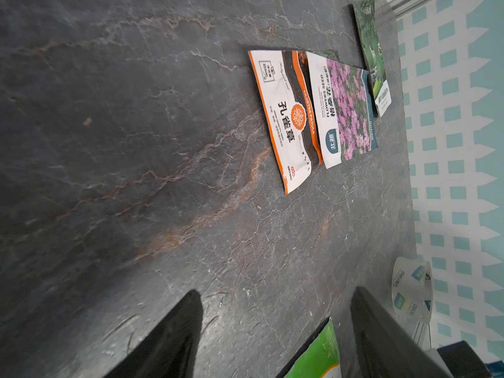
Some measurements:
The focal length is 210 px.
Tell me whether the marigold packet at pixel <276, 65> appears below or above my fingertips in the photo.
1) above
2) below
1
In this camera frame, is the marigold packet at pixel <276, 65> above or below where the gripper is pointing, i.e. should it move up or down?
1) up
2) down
1
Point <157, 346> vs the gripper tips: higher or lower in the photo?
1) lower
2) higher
1
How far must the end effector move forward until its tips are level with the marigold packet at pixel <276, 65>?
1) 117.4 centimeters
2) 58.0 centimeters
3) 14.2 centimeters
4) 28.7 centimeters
3
